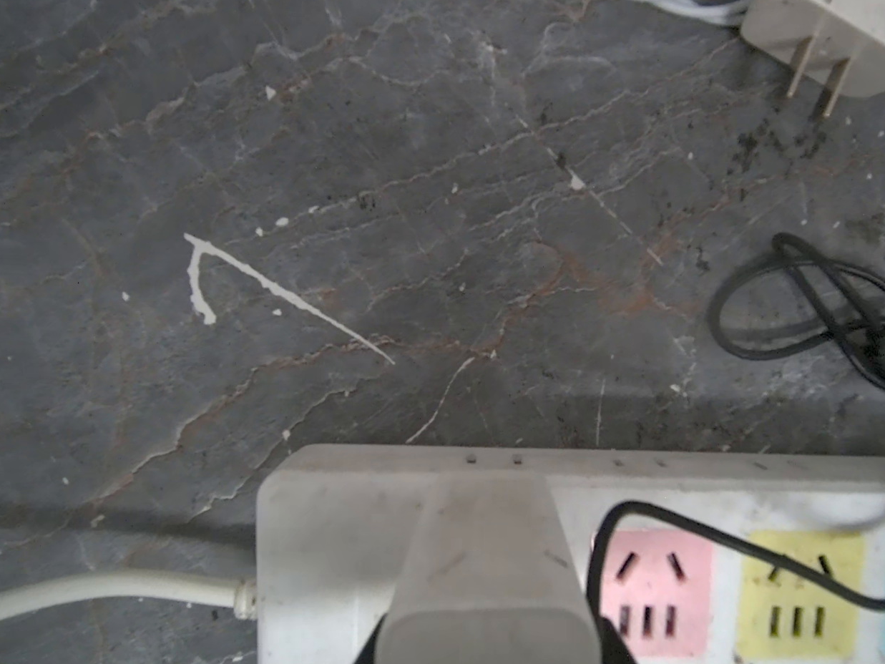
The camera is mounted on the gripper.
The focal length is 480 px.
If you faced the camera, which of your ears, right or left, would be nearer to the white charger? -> left
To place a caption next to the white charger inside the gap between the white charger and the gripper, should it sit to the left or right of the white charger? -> left
